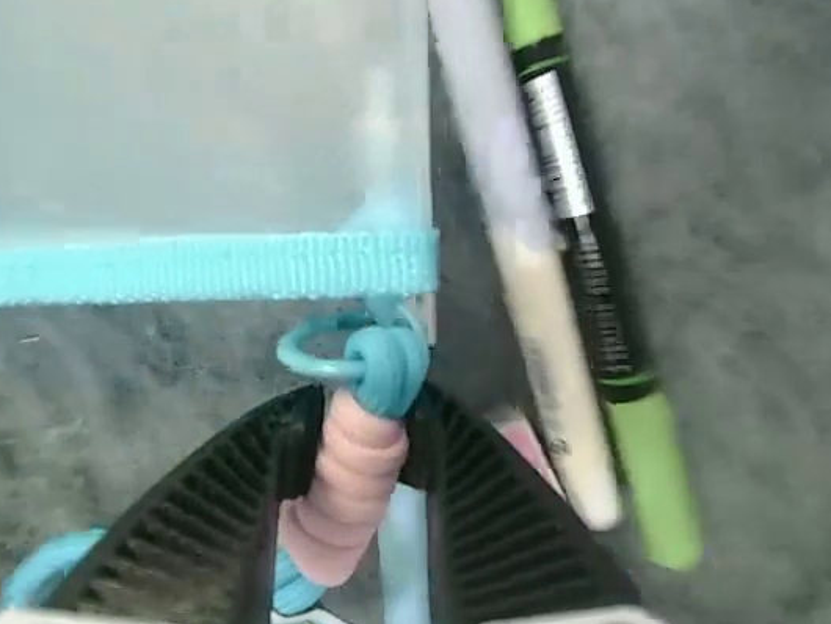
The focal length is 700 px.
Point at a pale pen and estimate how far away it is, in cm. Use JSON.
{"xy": [507, 232], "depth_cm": 14.8}
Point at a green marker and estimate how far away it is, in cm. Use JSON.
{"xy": [579, 232], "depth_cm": 14.5}
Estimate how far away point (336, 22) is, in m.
0.142
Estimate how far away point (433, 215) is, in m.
0.150
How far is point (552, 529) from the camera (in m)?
0.095
